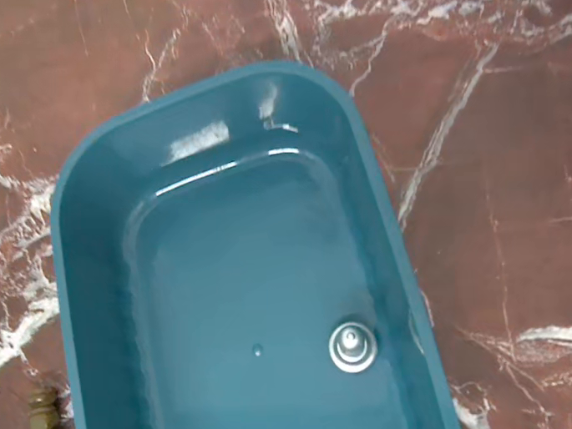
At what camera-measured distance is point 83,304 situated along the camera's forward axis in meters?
0.285

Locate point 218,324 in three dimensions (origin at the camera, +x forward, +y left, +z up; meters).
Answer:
(0.321, 0.041, -0.060)

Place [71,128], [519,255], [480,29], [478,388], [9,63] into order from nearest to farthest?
1. [478,388]
2. [519,255]
3. [480,29]
4. [71,128]
5. [9,63]

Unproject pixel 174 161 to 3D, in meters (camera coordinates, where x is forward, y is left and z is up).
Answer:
(0.341, 0.069, 0.029)

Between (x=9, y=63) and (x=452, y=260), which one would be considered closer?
(x=452, y=260)

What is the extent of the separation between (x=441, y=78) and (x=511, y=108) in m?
0.042

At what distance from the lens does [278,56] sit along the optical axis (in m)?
0.379

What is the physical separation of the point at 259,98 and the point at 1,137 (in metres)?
0.206

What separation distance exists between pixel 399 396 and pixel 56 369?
8.09 inches

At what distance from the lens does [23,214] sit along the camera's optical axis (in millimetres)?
370

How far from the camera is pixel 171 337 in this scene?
12.70 inches

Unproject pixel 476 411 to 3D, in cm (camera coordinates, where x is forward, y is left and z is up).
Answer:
(29.1, -9.6, -9.5)

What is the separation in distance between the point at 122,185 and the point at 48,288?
0.272ft

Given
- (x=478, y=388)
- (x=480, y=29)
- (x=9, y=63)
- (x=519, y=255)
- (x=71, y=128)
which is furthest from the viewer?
(x=9, y=63)

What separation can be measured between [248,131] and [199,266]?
0.079 metres

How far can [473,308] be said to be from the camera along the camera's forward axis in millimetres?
309

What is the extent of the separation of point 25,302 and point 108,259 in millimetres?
73

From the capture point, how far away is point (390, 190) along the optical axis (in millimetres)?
338

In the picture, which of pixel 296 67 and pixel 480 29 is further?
pixel 480 29

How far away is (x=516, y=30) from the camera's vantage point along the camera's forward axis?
14.13 inches

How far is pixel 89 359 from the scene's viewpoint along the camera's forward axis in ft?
0.893

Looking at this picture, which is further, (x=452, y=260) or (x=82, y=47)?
(x=82, y=47)

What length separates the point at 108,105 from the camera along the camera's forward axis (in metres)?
0.388
